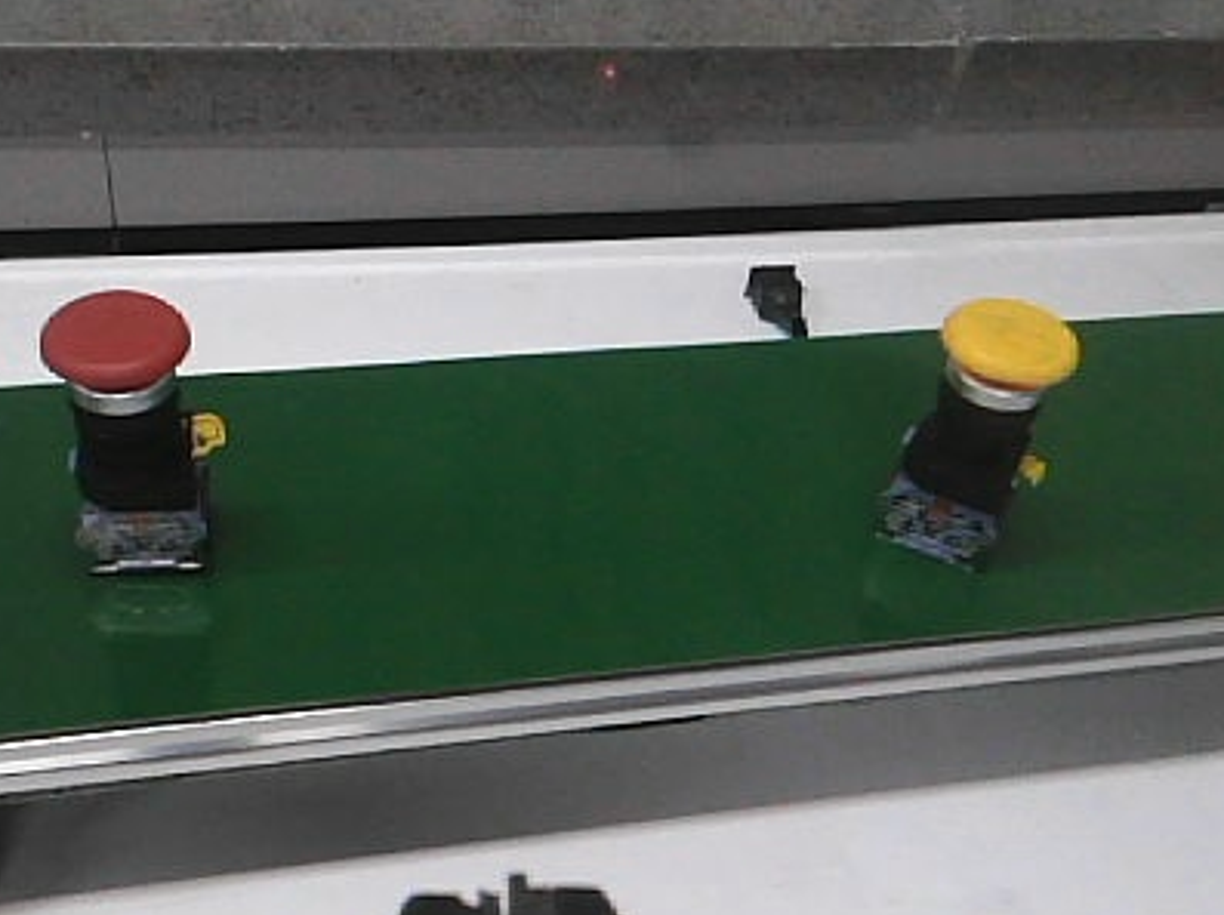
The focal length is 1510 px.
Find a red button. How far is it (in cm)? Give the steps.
Position in the image: (112, 340)
Endpoints: (41, 341), (189, 341)
Size in pixels = 189 - 41 = 148 px
Real size ≈ 3.6 cm
Distance = focal length × real size / size in pixels = 1510 × 3.6 / 148 = 36.7 cm
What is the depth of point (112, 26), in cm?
59.7
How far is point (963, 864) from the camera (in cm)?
47.0
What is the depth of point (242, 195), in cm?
65.5
